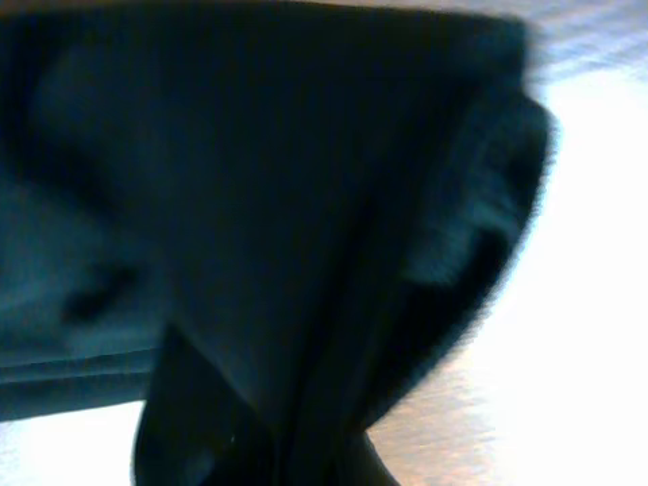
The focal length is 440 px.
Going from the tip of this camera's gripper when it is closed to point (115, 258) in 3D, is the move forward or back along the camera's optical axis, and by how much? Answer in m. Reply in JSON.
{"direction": "forward", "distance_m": 0.057}

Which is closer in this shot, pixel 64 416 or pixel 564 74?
pixel 564 74

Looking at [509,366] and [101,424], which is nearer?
[509,366]

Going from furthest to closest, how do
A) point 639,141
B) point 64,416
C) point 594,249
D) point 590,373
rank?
point 64,416 > point 590,373 > point 594,249 > point 639,141

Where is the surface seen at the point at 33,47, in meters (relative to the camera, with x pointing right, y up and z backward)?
(-0.082, 0.055, -0.117)

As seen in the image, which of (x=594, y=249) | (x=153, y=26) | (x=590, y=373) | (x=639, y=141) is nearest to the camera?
(x=153, y=26)

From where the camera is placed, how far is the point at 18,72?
0.119 meters

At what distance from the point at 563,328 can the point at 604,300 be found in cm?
1.8

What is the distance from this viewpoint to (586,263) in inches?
6.38

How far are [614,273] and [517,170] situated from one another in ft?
0.200

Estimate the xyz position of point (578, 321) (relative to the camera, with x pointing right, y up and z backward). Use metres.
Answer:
(0.099, -0.031, -0.176)

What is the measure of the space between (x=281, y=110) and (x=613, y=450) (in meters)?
0.222

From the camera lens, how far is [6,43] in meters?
0.117

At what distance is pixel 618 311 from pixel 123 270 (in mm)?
186

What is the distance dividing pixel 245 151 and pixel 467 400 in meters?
0.151

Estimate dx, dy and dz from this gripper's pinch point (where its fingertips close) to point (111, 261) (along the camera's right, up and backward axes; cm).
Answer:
(-7.0, 2.8, -5.7)

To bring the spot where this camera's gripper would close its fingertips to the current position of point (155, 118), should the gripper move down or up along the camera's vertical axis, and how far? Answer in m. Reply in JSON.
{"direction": "up", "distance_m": 0.071}

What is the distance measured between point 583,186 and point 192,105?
0.414ft

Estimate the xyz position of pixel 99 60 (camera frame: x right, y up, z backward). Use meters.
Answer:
(-0.063, 0.051, -0.118)

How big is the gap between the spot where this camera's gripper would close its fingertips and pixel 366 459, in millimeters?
36

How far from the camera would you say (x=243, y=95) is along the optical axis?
123 millimetres

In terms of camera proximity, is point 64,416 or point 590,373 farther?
point 64,416

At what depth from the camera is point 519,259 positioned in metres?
0.162

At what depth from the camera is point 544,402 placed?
0.200 metres

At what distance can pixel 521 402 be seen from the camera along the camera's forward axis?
0.660 ft

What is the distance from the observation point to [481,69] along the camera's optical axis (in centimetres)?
12.1

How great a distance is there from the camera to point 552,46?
12.5cm
